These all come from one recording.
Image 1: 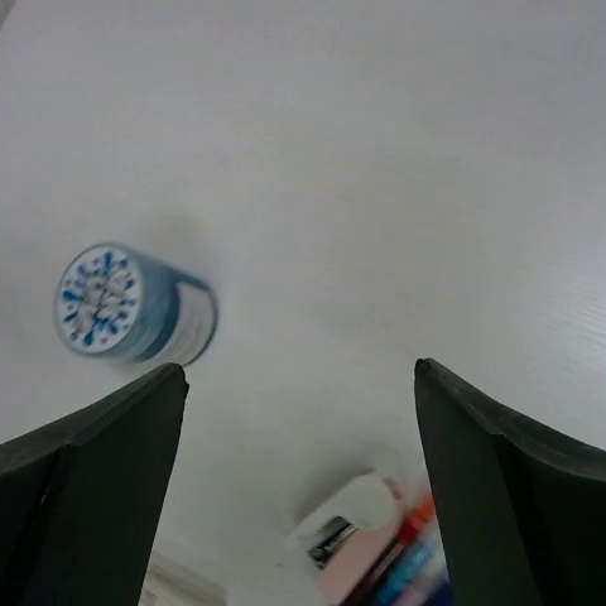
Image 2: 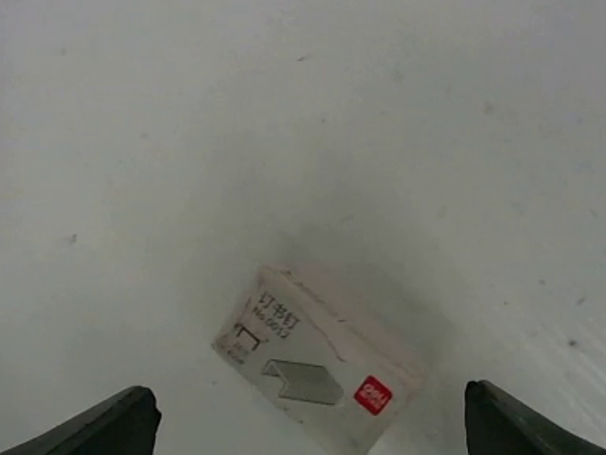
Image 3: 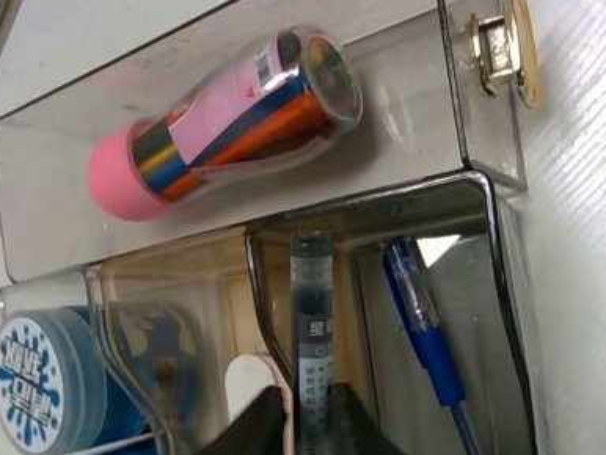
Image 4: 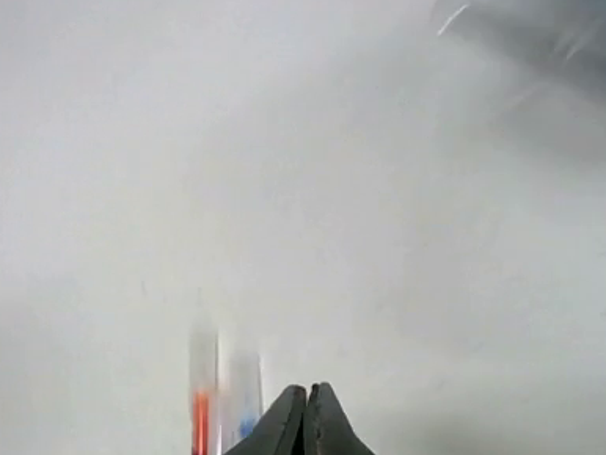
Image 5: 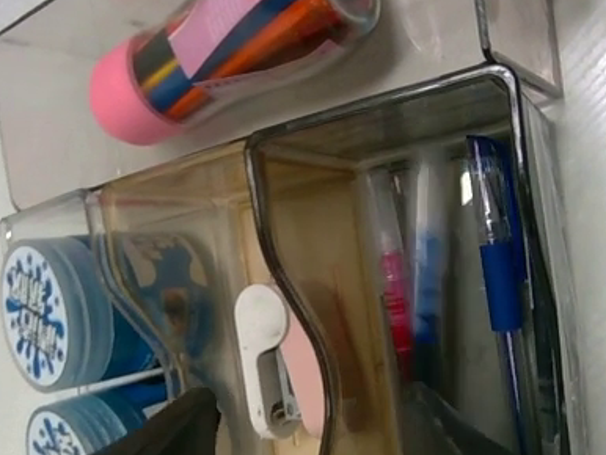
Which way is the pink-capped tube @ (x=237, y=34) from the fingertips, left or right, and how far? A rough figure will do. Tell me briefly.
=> 26 mm to the left, roughly.
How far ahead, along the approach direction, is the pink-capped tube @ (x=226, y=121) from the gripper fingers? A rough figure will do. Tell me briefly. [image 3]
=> Looks like 125 mm.
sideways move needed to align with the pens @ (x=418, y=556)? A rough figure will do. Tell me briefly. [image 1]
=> 55 mm to the right.
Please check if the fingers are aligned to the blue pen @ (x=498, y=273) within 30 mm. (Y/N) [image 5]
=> N
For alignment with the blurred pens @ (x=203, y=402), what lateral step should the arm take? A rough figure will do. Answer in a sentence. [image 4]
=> My estimate is 55 mm to the left.
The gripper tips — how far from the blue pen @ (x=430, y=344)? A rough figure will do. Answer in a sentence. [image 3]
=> I'd put it at 92 mm.
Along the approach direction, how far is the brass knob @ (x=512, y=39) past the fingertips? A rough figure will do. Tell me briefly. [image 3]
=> Roughly 99 mm.
